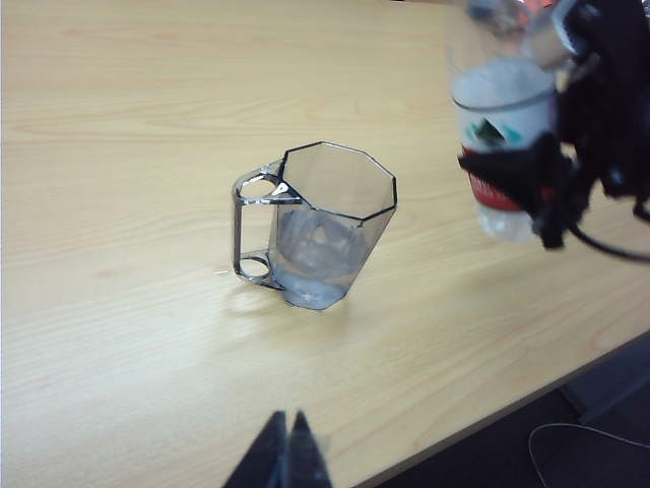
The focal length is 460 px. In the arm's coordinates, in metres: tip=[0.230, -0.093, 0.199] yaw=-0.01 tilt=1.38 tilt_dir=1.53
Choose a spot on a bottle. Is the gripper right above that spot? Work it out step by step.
Bottle: pixel (504, 97)
Spot straight below the gripper: below the picture
Gap right in the picture ≈ 0.112 m
Gap up in the picture ≈ 0.229 m
Picture right, in the arm's axes = (cos(yaw), sin(yaw)) = (cos(-0.01), sin(-0.01)) = (1.000, -0.010)
Picture up, in the arm's axes = (-sin(yaw), cos(yaw)) = (0.010, 1.000)
Move = gap right × picture right + gap up × picture up = 0.112 × (1.000, -0.010) + 0.229 × (0.010, 1.000) = (0.114, 0.228) m
Target = tip + move = (0.230, -0.093) + (0.114, 0.228) = (0.344, 0.135) m
Distance to move = √(0.114² + 0.228²) = 0.255 m
Lined up (within 0.02 m)? 0.255 ≥ 0.02, so no
